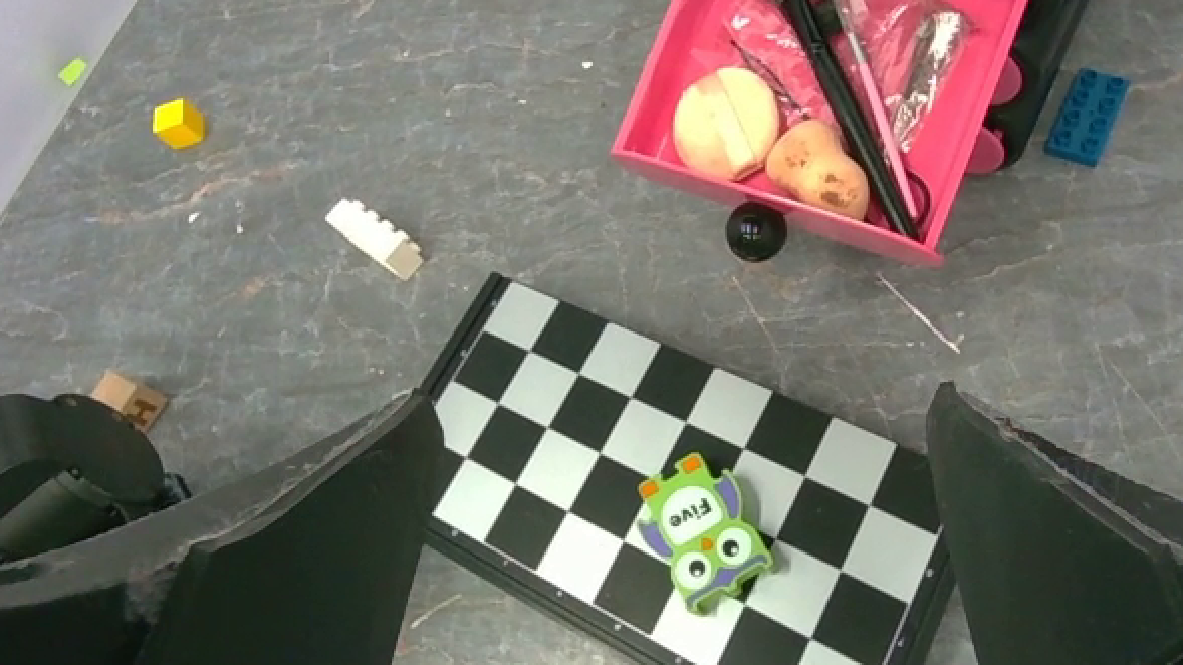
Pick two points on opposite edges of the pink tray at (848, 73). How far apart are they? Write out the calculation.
Physical span ≈ 16.9 cm
Opposite edges: (668, 14), (982, 117)
Span in the image = sqrt((982 - 668)^2 + (117 - 14)^2) = 330 px
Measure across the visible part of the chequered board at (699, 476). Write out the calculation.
Physical span ≈ 15.0 cm
Opposite edges: (622, 645), (743, 380)
Span in the image = sqrt((743 - 622)^2 + (645 - 380)^2) = 291 px
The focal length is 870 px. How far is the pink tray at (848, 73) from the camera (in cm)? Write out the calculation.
Distance from the camera = focal length * physical span / span in the image = 870 * 16.9 / 330 = 44.6 cm
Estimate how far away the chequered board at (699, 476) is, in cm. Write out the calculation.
Distance from the camera = focal length * physical span / span in the image = 870 * 15.0 / 291 = 44.8 cm
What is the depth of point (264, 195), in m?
0.658
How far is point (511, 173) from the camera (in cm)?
61.9
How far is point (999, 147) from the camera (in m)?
0.500
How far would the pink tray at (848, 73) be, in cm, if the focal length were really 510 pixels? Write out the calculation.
Distance from the camera = focal length * physical span / span in the image = 510 * 16.9 / 330 = 26.1 cm
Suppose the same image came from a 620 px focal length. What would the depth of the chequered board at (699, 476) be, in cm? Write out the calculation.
Distance from the camera = focal length * physical span / span in the image = 620 * 15.0 / 291 = 32.0 cm
